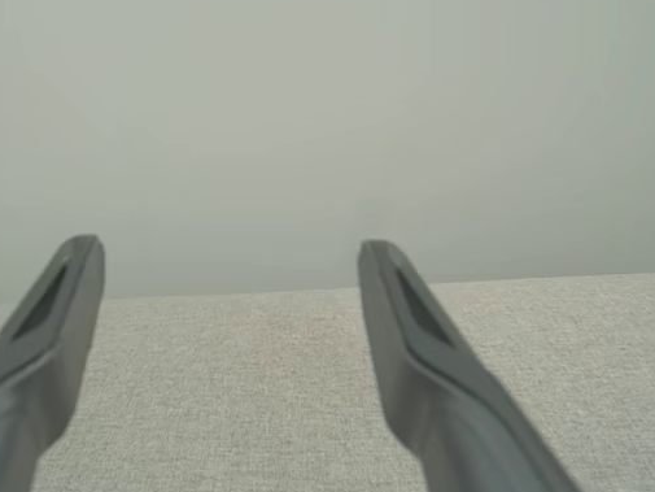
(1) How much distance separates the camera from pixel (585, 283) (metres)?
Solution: 0.51
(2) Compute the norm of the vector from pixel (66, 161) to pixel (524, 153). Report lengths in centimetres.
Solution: 48
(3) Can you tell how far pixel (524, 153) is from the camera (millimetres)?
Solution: 668
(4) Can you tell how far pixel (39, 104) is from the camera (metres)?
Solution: 0.64
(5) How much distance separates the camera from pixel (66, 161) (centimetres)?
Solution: 67
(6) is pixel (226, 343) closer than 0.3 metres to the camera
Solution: nope
